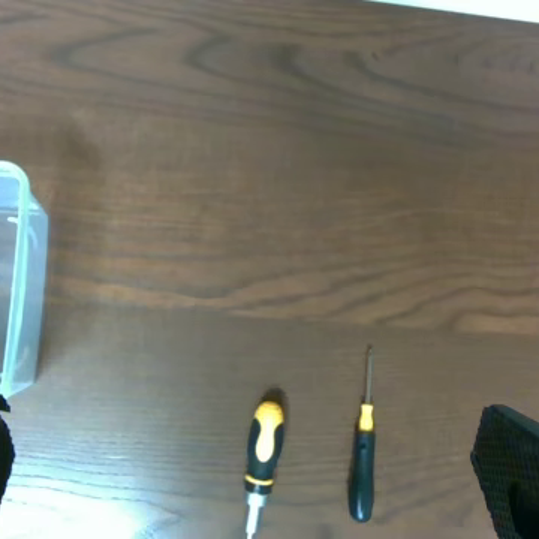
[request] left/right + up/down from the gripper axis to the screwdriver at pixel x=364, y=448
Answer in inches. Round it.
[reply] right 4in, down 10in
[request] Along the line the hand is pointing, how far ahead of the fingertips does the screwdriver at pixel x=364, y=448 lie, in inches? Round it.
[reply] 10in
